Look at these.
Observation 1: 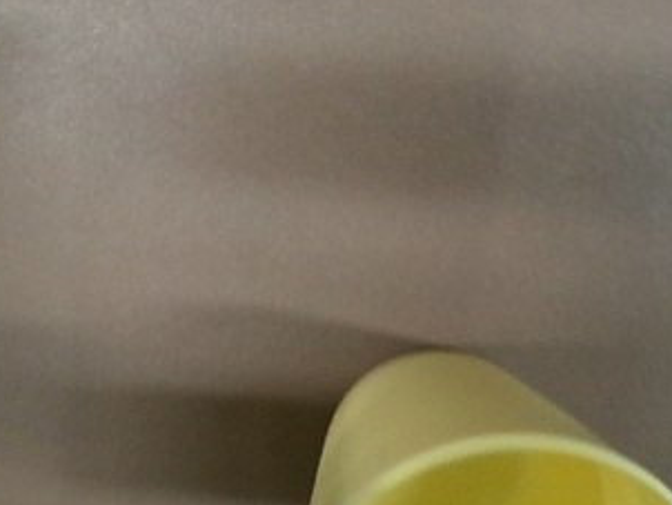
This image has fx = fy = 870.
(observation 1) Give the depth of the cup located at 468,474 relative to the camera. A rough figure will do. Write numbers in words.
Twenty-three centimetres
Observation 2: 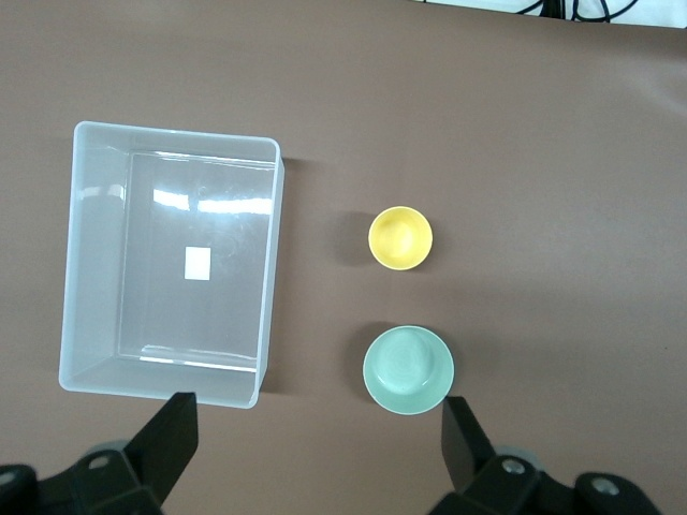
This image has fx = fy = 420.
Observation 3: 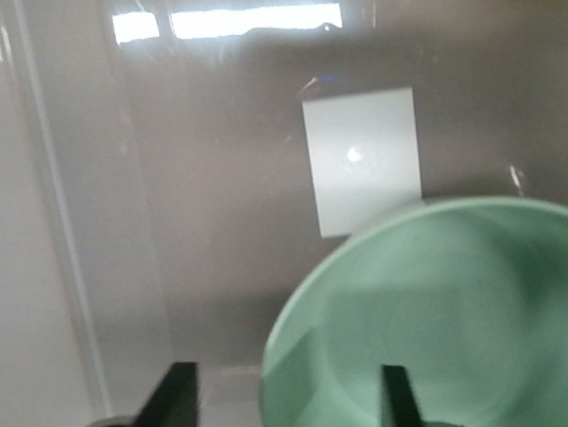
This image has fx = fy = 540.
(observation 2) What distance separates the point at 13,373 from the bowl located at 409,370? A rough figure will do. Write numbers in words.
Fifty-seven centimetres
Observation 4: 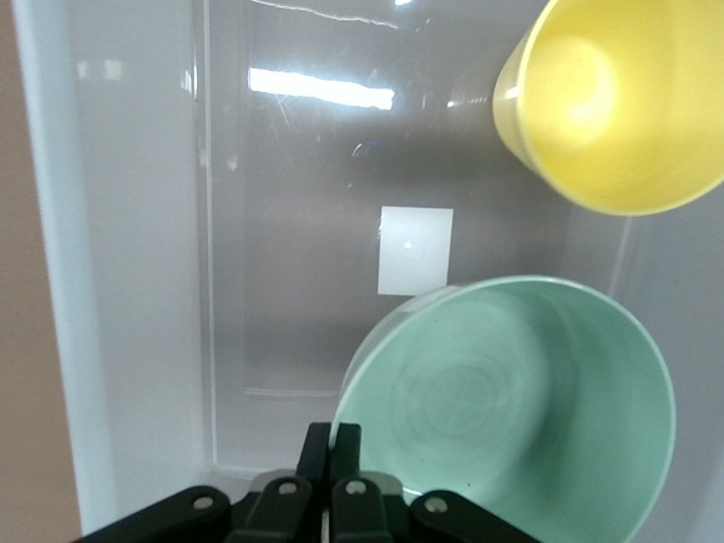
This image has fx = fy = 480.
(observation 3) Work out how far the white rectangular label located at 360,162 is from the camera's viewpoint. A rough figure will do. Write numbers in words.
Eighteen centimetres
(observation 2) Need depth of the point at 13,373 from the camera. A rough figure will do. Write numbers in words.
Sixty centimetres
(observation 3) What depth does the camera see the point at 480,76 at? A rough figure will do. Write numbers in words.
Seventeen centimetres
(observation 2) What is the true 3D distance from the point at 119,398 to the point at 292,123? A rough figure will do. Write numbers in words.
Forty-seven centimetres
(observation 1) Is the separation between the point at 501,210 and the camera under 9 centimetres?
No
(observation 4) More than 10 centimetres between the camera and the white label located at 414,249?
Yes
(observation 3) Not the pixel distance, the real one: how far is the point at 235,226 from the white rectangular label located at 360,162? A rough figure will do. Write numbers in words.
Five centimetres
